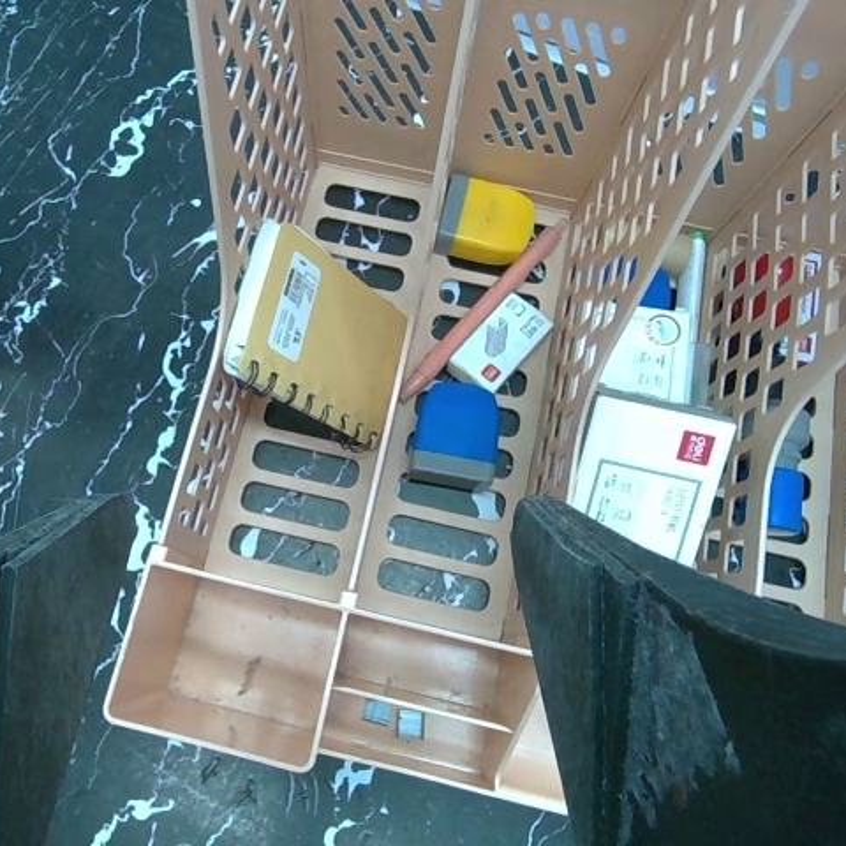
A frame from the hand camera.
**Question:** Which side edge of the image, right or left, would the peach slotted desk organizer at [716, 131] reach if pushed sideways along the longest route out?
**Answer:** left

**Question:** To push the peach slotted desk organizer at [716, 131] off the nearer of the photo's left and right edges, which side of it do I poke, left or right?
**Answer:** left

